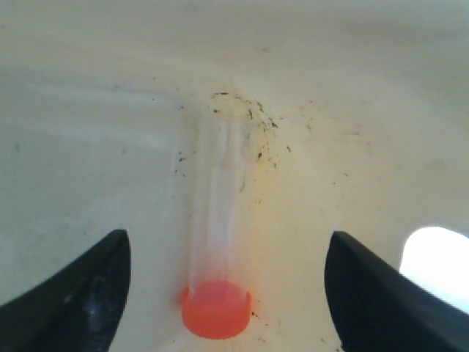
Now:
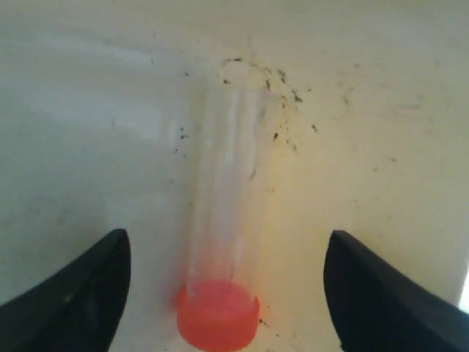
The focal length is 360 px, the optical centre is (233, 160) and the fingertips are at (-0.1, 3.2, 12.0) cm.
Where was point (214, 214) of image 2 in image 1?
[210, 224]
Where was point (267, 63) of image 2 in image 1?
[248, 96]
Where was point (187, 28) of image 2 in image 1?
[181, 71]
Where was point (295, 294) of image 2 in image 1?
[280, 289]
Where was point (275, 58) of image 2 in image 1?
[253, 93]
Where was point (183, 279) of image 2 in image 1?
[186, 281]
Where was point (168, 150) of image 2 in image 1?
[169, 170]
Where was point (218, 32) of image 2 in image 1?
[206, 73]
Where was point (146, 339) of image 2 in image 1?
[155, 332]
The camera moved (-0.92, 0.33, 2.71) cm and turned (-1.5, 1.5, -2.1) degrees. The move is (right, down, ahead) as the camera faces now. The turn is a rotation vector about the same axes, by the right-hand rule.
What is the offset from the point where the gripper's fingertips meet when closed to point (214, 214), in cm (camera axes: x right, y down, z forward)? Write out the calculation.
In image 1: (210, 224)
Lens distortion: small
Corrected for the turn = (210, 224) rotated by (1.5, -1.5, 2.1) degrees = (198, 213)
Shift in x = 198 - 214 = -16 px
Pixels from centre = 198 - 233 = -35 px
Depth = (focal length * move right - pixels from centre * move ahead) / shift = (360 * (-0.92) - (-35) * 2.71) / (-16) = (-331.2 - (-94.85)) / (-16) = -236.35 / (-16) = 14.8 cm
Right of the camera = (x - centre x) * depth / focal length = (214 - 233) * 14.8 / 360 = -0.8 cm
Down from the camera = (y - centre y) * depth / focal length = (214 - 160) * 14.8 / 360 = 2.2 cm
From the fingertips = (right, down, depth) - fingertips = (-0.8, 2.2, 14.8) - (-0.1, 3.2, 12.0) = (-0.7, -1.0, 2.8) cm
Between the fingers? no
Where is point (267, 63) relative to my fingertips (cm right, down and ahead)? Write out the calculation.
In image 1: (248, 96)
Lens distortion: small
Corrected for the turn = (248, 96) rotated by (1.5, -1.5, 2.1) degrees = (241, 87)
Shift in x = 241 - 267 = -26 px
Pixels from centre = 241 - 233 = 8 px
Depth = (focal length * move right - pixels from centre * move ahead) / shift = (360 * (-0.92) - 8 * 2.71) / (-26) = (-331.2 - 21.68) / (-26) = -352.88 / (-26) = 13.6 cm
Right of the camera = (x - centre x) * depth / focal length = (267 - 233) * 13.6 / 360 = 1.3 cm
Down from the camera = (y - centre y) * depth / focal length = (63 - 160) * 13.6 / 360 = -3.7 cm
From the fingertips = (right, down, depth) - fingertips = (1.3, -3.7, 13.6) - (-0.1, 3.2, 12.0) = (1.4, -6.9, 1.6) cm
Between the fingers? no
